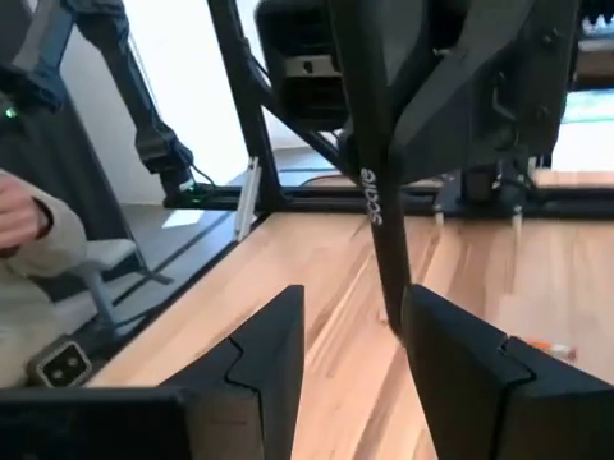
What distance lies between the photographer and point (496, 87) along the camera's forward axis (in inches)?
5.27

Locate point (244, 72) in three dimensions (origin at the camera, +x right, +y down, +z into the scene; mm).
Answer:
(-97, -249, 654)

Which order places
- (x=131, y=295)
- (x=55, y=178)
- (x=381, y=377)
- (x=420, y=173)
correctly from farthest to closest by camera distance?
(x=131, y=295)
(x=55, y=178)
(x=381, y=377)
(x=420, y=173)

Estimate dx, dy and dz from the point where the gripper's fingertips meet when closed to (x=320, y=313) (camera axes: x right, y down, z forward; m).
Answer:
(0.002, 0.079, 0.374)

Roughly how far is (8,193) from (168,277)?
190.2 cm

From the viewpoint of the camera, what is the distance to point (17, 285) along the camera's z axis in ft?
2.317

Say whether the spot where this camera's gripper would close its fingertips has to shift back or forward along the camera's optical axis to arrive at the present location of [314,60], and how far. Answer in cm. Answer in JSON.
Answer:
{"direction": "forward", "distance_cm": 9.1}

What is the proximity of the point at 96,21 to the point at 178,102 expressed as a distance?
2.341 metres

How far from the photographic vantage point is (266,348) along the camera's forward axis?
2.75 inches

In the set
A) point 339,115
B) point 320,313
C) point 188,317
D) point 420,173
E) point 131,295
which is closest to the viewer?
point 420,173

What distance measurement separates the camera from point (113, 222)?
2.163 m

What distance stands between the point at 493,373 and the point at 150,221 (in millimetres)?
3309

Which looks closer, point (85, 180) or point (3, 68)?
point (3, 68)

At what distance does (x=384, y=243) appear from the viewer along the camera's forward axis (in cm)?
12.0

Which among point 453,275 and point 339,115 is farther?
point 453,275

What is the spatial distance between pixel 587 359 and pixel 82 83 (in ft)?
11.065

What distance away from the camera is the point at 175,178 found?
2.859 feet

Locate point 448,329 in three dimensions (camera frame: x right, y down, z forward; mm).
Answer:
(26, 19, 77)

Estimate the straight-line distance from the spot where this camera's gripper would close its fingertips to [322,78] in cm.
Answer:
13.2

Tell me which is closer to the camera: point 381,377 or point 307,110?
point 307,110

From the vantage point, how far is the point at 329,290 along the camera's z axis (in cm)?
51.7

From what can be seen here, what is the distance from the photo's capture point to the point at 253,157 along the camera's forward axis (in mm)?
721

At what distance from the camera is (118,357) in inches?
19.16

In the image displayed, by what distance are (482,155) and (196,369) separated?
0.369 feet

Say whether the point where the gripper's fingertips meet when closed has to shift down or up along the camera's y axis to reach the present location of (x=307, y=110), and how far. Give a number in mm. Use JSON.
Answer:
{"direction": "up", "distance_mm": 80}

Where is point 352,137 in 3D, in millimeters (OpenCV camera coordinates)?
(12, -24, 106)
